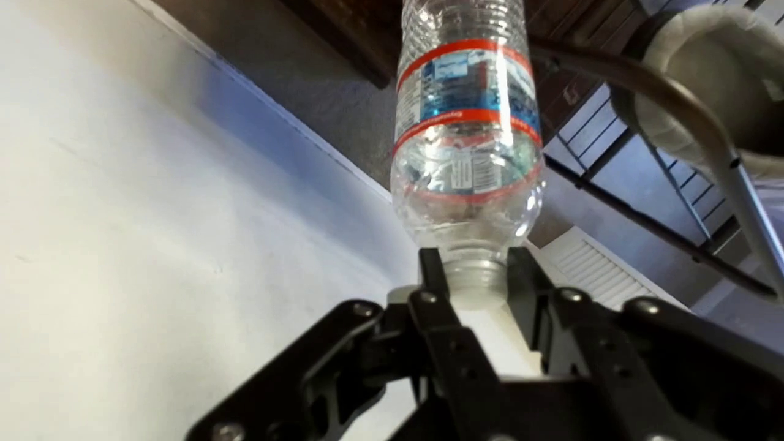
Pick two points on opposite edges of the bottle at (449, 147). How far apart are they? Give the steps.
Physical size ≈ 6.0 cm
Edge pixels: (394, 147), (541, 147)
Size in pixels = 541 − 394 = 147 px
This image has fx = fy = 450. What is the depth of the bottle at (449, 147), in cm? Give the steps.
Distance = focal length × physical size ÷ size in pixels = 450 × 6.0 ÷ 147 = 18.4 cm
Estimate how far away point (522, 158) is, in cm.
17.3
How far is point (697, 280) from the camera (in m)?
2.781
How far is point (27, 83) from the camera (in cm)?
42.0
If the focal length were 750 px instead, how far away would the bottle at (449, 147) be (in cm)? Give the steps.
Distance = focal length × physical size ÷ size in pixels = 750 × 6.0 ÷ 147 = 30.6 cm
